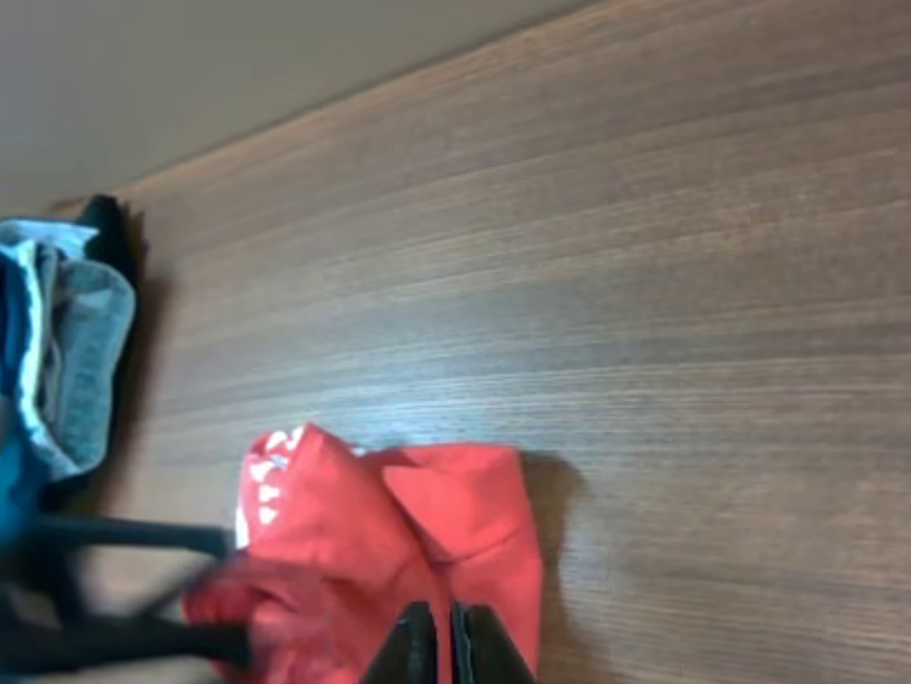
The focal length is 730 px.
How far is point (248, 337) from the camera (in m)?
0.536
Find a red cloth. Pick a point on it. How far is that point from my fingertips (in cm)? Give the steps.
Where the fingertips would meet: at (456, 635), depth ≈ 9.5 cm
Red cloth: at (388, 529), depth ≈ 34.9 cm
Ahead = object depth - fingertip depth = 34.9 - 9.5 = 25.4 cm
Right of the fingertips ≈ -3.3 cm
Down from the fingertips ≈ 4.2 cm
Distance = √(ahead² + right² + down²) = √(25.4² + (-3.3)² + 4.2²) = 26.0 cm
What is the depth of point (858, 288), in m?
0.313
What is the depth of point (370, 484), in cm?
36.6
